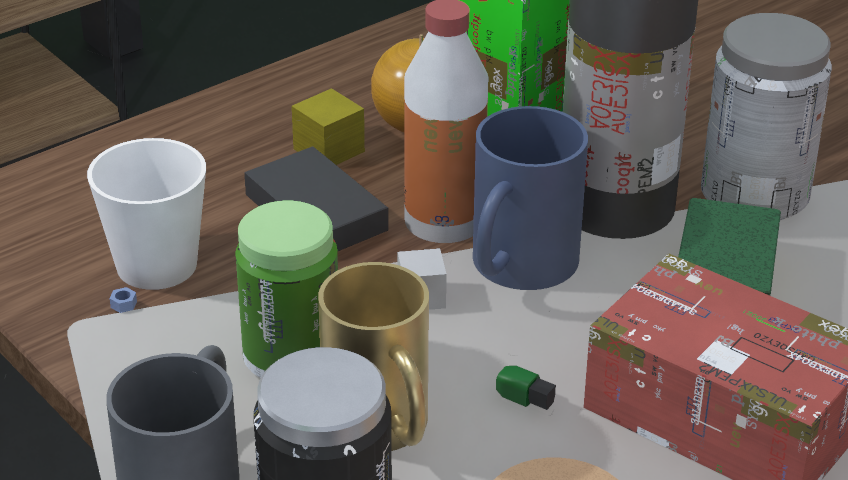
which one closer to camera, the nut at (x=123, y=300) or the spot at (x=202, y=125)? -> nut at (x=123, y=300)
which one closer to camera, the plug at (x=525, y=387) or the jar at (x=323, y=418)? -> jar
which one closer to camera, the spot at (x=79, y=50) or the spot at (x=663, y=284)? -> spot at (x=663, y=284)
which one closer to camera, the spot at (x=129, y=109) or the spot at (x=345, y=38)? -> spot at (x=345, y=38)
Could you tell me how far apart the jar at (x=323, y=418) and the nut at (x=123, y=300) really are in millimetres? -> 280
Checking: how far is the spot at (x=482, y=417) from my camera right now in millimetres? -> 1118
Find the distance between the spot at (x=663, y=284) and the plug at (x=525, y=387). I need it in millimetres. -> 110
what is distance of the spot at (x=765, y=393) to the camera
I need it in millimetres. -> 1033
